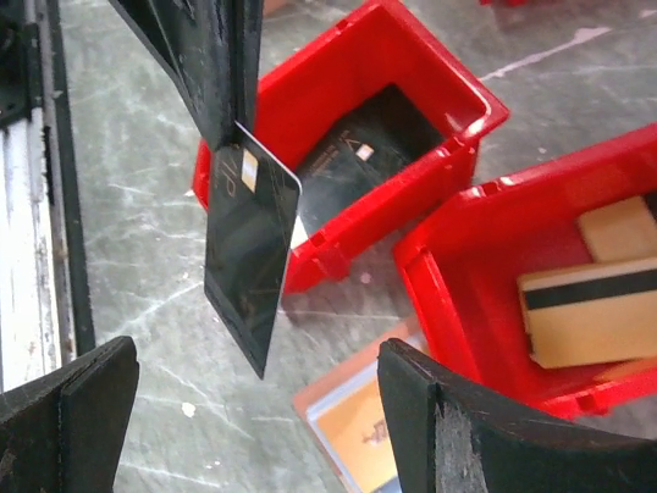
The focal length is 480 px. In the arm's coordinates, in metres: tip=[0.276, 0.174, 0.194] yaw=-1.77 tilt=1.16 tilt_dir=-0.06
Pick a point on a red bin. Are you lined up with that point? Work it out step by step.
Red bin: pixel (413, 195)
Where the gripper would land if it went straight down: (351, 381)
Error right in the picture ≈ 0.046 m
Error up in the picture ≈ 0.104 m
Picture right, in the arm's axes = (cos(yaw), sin(yaw)) = (cos(-1.77), sin(-1.77)) = (-0.198, -0.980)
Picture up, in the arm's axes = (-sin(yaw), cos(yaw)) = (0.980, -0.198)
Move = error right * picture right + error up * picture up = 0.046 * (-0.198, -0.980) + 0.104 * (0.980, -0.198) = (0.093, -0.066) m
New position = tip + move = (0.276, 0.174) + (0.093, -0.066) = (0.369, 0.108) m
Length of the move = sqrt(0.093^2 + (-0.066)^2) = 0.114 m
Lined up (within 0.02 m)? 0.114 >= 0.02, so no
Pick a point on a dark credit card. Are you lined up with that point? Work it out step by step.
Dark credit card: pixel (252, 262)
Where the gripper would land if it went straight down: (351, 381)
Error right in the picture ≈ -0.007 m
Error up in the picture ≈ 0.028 m
Picture right, in the arm's axes = (cos(yaw), sin(yaw)) = (cos(-1.77), sin(-1.77)) = (-0.198, -0.980)
Picture up, in the arm's axes = (-sin(yaw), cos(yaw)) = (0.980, -0.198)
Move = error right * picture right + error up * picture up = -0.007 * (-0.198, -0.980) + 0.028 * (0.980, -0.198) = (0.029, 0.001) m
New position = tip + move = (0.276, 0.174) + (0.029, 0.001) = (0.305, 0.175) m
Length of the move = sqrt(0.029^2 + 0.001^2) = 0.029 m
Lined up (within 0.02 m)? 0.029 >= 0.02, so no
